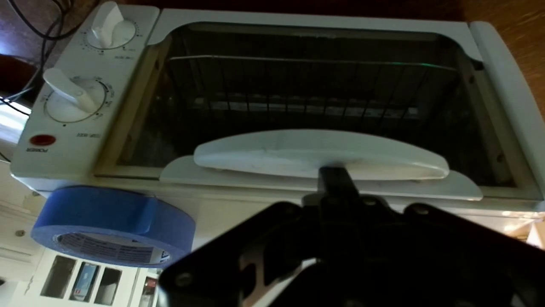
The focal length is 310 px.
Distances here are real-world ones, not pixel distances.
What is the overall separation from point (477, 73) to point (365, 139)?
0.506ft

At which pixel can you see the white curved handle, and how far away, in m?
(276,151), 0.166 m

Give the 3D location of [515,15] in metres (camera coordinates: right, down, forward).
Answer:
(0.228, -0.132, 0.296)

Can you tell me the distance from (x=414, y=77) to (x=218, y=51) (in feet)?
0.607

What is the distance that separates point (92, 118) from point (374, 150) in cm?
18.9

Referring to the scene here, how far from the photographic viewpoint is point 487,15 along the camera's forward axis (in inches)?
11.71

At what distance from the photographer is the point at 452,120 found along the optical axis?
278 millimetres

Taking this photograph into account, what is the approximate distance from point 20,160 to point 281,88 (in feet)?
0.726

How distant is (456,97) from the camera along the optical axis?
0.896ft

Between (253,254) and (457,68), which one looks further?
(457,68)

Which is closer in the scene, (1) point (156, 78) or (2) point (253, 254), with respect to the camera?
(2) point (253, 254)

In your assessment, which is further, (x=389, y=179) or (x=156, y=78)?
(x=156, y=78)

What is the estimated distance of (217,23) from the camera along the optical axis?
0.285 meters

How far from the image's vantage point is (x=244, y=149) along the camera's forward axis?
0.171 meters

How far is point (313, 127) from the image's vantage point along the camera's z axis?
378mm

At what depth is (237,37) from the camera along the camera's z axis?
29.0 centimetres

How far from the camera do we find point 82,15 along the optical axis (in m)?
0.324

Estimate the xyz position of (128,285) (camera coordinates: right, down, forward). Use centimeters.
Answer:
(-89.1, 79.6, 190.4)
